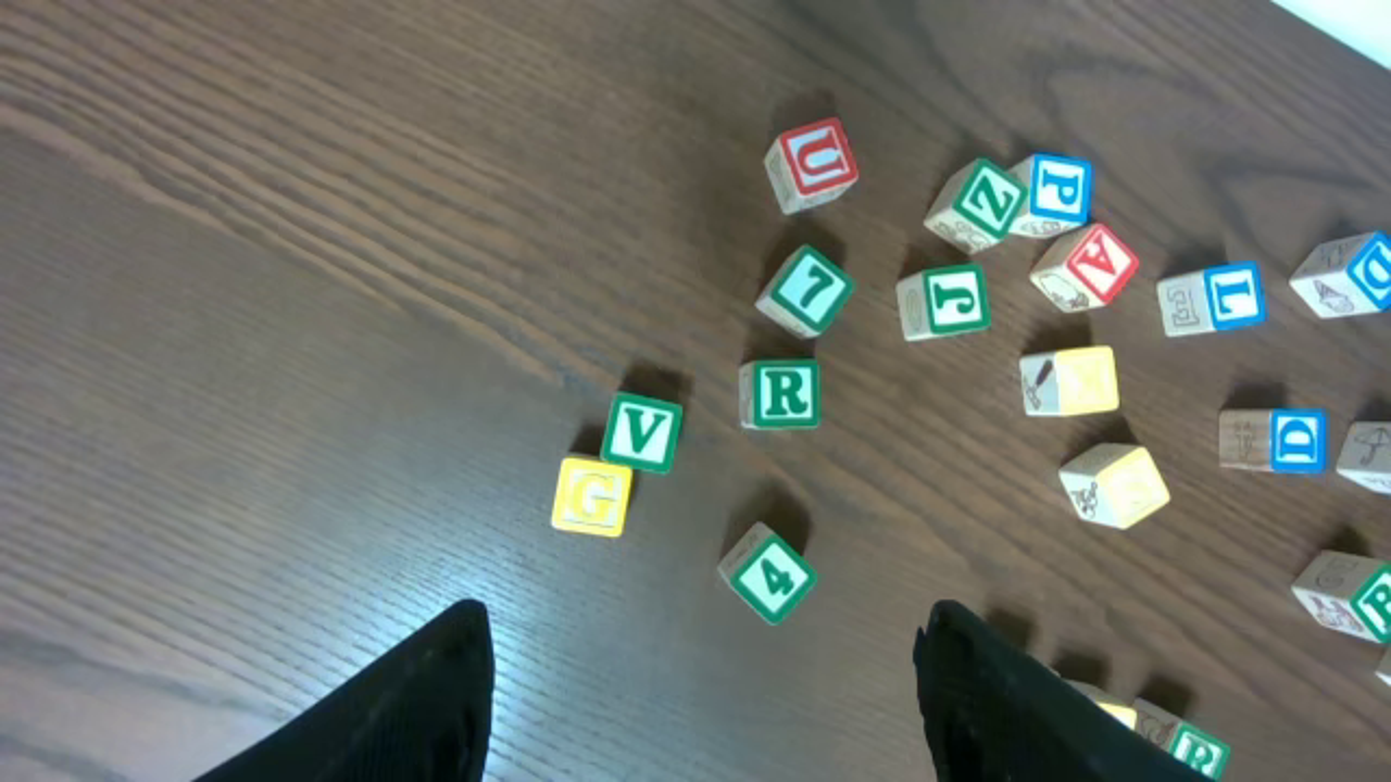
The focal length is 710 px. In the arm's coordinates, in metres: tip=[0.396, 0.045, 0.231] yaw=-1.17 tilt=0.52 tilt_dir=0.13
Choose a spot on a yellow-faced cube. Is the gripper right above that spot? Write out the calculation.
Yellow-faced cube: at (596, 485)
Where the gripper would land: (623, 493)
Error right in the picture ≈ -0.012 m
Error up in the picture ≈ 0.003 m
Picture right, in the arm's axes = (cos(yaw), sin(yaw)) = (cos(-1.17), sin(-1.17)) = (0.390, -0.921)
Picture up, in the arm's axes = (-sin(yaw), cos(yaw)) = (0.921, 0.390)
Move = error right × picture right + error up × picture up = -0.012 × (0.390, -0.921) + 0.003 × (0.921, 0.390) = (-0.002, 0.012) m
Target = tip + move = (0.396, 0.045) + (-0.002, 0.012) = (0.394, 0.057) m
Distance to move = √((-0.002)² + 0.012²) = 0.012 m
Lined up (within 0.02 m)? 0.012 < 0.02, so yes
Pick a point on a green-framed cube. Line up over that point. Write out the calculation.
Green-framed cube: at (644, 420)
Where the gripper would land: (623, 493)
Error right in the picture ≈ 0.009 m
Error up in the picture ≈ 0.031 m
Picture right, in the arm's axes = (cos(yaw), sin(yaw)) = (cos(-1.17), sin(-1.17)) = (0.390, -0.921)
Picture up, in the arm's axes = (-sin(yaw), cos(yaw)) = (0.921, 0.390)
Move = error right × picture right + error up × picture up = 0.009 × (0.390, -0.921) + 0.031 × (0.921, 0.390) = (0.032, 0.004) m
Target = tip + move = (0.396, 0.045) + (0.032, 0.004) = (0.428, 0.049) m
Distance to move = √(0.032² + 0.004²) = 0.032 m
Lined up before moving (within 0.02 m)? 0.032 ≥ 0.02, so no
